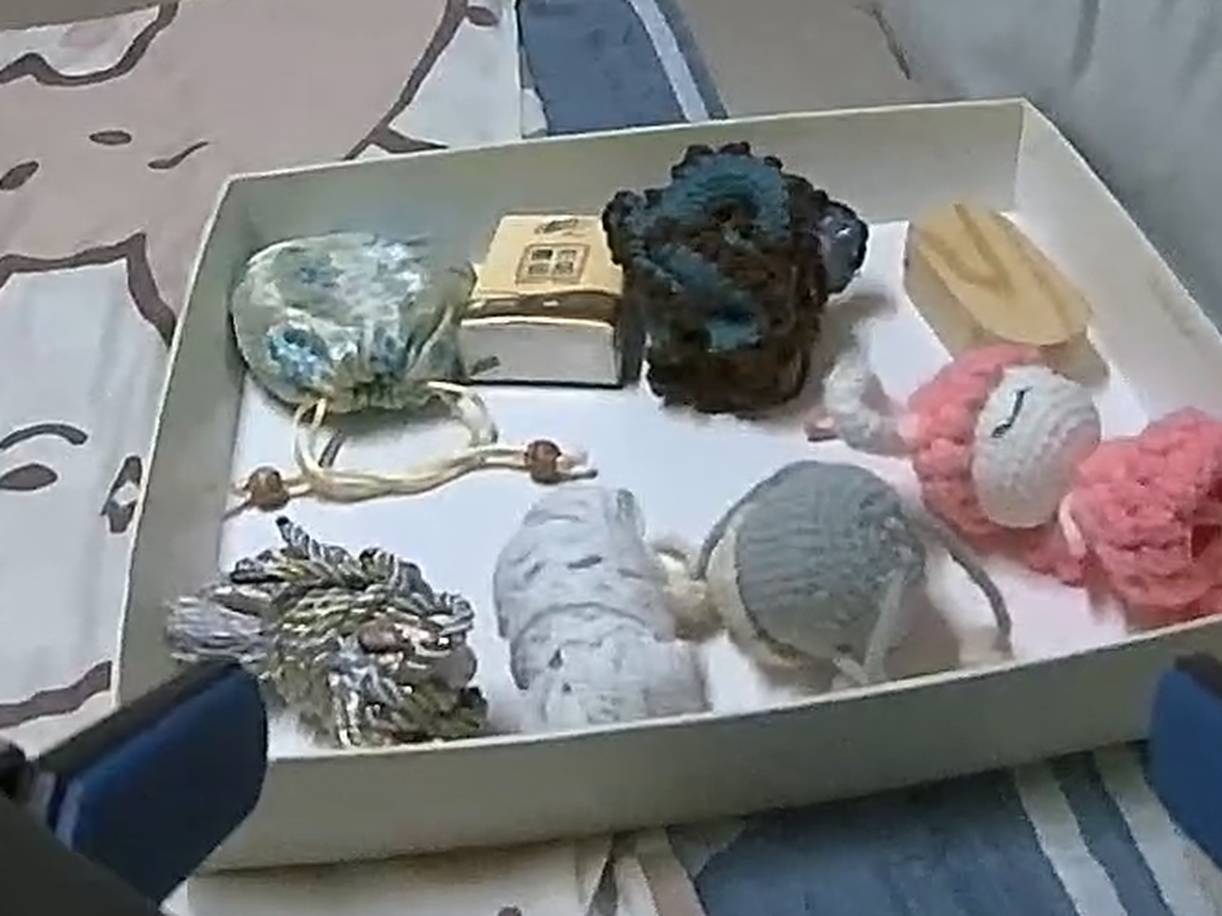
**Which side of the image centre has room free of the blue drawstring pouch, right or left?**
right

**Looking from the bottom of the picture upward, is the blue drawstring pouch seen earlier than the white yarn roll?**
no

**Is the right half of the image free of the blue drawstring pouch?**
yes

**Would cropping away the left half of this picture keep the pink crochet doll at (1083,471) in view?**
yes

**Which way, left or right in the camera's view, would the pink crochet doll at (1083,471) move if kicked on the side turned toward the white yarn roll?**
right

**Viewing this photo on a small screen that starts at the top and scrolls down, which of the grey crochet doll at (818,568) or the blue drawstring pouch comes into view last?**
the grey crochet doll

